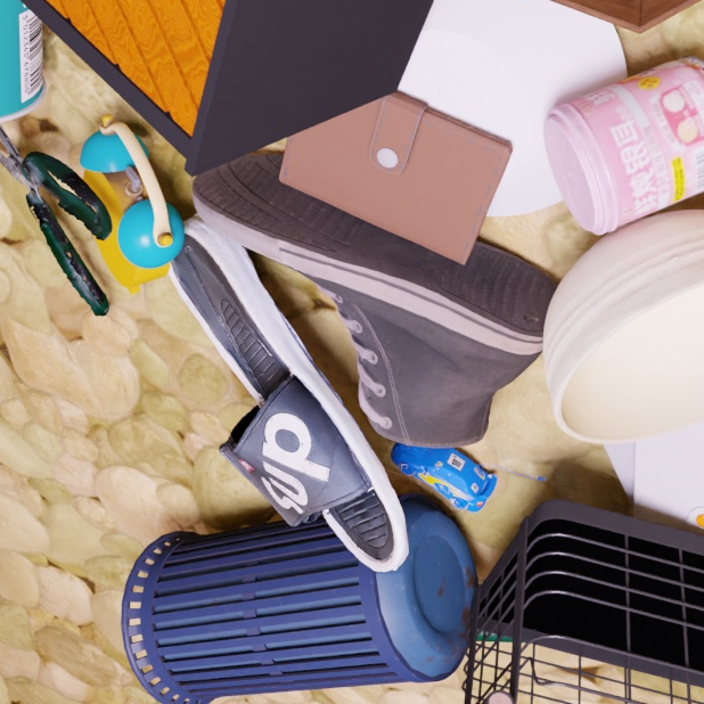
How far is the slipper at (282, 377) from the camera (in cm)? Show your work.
Opposite edges: (185, 228), (402, 564)
Real size across the view ≈ 25.8 cm
Size in the image = √((402 - 185)² + (564 - 228)²) = 400 px
Focal length ≈ 1050 px
Distance = focal length × real size / size in the image = 1050 × 25.8 / 400 = 67.7 cm
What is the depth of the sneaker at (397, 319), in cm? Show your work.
Opposite edges: (193, 199), (542, 349)
Real size across the view ≈ 23.4 cm
Size in the image = √((542 - 193)² + (349 - 199)²) = 380 px
Distance = focal length × real size / size in the image = 1050 × 23.4 / 380 = 64.7 cm
